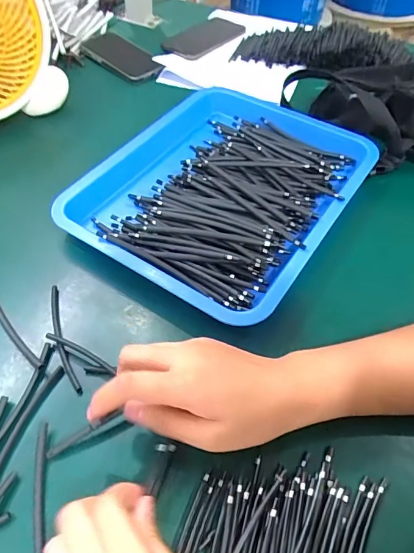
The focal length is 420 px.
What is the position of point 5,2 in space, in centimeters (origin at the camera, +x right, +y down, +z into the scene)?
(-23.9, -32.5, 50.1)

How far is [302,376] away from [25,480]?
8.70 inches

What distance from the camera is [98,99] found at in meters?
0.661

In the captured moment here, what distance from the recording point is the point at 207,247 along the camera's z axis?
414 millimetres

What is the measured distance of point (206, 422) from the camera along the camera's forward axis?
0.921ft

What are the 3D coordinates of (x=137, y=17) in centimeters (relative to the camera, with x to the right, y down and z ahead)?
(-13.0, -48.7, 79.5)

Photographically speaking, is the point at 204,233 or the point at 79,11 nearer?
the point at 204,233

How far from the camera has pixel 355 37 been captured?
2.158 feet

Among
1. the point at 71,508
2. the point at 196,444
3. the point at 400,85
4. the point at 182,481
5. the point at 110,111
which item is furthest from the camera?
the point at 110,111

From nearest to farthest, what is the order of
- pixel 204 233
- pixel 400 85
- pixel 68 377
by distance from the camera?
pixel 68 377, pixel 204 233, pixel 400 85

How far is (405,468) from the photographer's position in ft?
1.055

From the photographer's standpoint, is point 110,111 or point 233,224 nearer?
point 233,224

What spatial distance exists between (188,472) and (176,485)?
13mm

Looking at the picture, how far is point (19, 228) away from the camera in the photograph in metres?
0.512

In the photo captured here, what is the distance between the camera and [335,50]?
2.216 feet

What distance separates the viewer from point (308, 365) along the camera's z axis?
1.048 ft

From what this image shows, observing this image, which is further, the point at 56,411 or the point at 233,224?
the point at 233,224

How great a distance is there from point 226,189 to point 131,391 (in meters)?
0.263

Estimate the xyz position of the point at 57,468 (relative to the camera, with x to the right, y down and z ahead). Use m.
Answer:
(-0.114, 0.146, 0.317)

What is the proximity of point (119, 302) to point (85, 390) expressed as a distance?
0.091 metres

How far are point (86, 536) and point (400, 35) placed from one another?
99.69 inches

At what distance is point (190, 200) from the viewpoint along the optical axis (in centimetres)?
45.2

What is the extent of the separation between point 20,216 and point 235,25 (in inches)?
20.92
